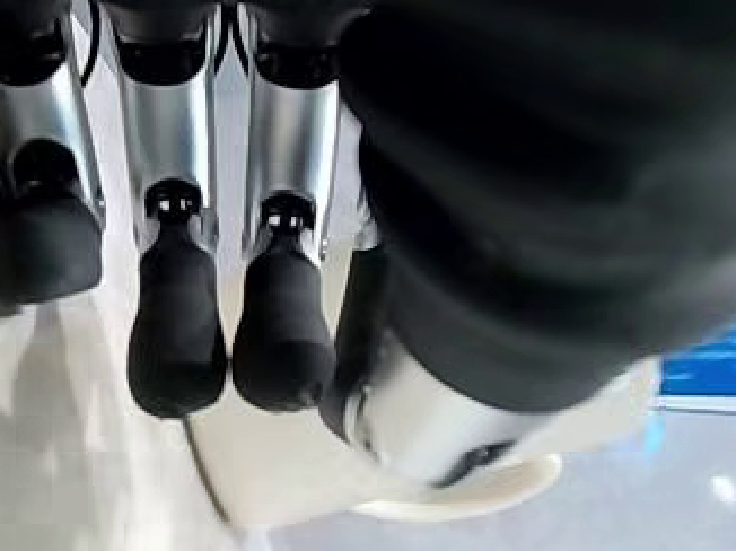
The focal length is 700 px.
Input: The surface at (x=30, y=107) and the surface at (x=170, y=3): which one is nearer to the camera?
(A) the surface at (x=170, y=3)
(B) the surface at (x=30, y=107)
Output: (A)
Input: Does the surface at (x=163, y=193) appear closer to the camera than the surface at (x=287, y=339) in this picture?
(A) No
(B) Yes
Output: (A)
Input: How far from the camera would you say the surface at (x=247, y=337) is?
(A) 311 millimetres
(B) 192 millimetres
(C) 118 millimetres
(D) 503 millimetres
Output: (C)
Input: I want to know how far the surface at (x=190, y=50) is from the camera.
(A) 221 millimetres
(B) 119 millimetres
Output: (B)
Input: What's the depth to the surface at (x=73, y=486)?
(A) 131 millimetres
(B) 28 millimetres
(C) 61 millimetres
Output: (A)
